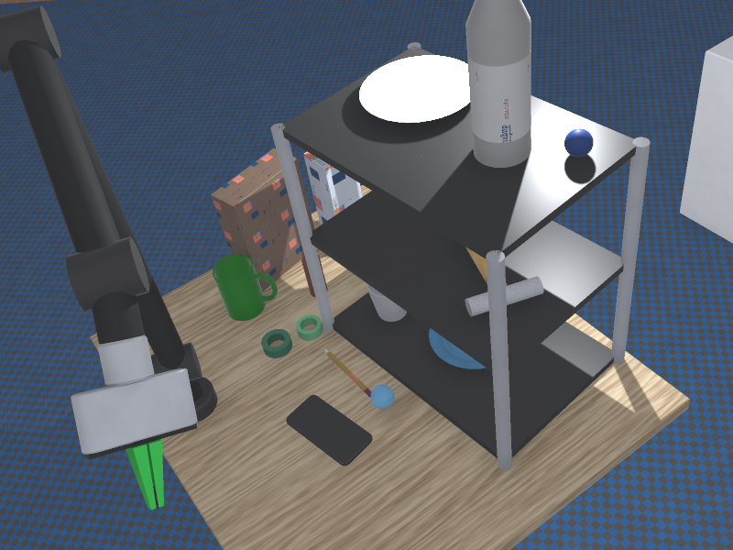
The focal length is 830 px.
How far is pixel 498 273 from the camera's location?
967 millimetres

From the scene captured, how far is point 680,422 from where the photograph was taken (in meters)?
2.34

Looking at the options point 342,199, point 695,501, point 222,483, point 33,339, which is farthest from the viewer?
point 33,339

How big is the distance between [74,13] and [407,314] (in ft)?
13.52

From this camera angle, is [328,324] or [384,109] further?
[328,324]

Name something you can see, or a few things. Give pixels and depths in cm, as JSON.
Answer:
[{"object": "pen", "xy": [348, 373], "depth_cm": 143.1}, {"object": "ball", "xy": [382, 396], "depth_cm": 135.2}]

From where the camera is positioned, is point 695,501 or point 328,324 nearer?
point 328,324

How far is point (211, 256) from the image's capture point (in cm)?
313.8

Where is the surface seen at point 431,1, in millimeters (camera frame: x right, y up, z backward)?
(338, 1432, -4329)

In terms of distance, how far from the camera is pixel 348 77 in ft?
12.83

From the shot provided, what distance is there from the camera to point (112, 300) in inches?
33.27

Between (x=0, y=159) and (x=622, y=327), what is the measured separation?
3338 mm

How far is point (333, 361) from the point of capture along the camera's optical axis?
1466mm

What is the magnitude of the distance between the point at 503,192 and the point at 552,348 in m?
0.45

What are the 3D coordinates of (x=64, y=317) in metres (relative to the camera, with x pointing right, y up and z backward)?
(-1.100, -0.155, -3.012)

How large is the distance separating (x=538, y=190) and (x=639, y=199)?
182 millimetres

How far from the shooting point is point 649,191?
3.05m

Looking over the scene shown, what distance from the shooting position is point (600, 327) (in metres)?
2.62
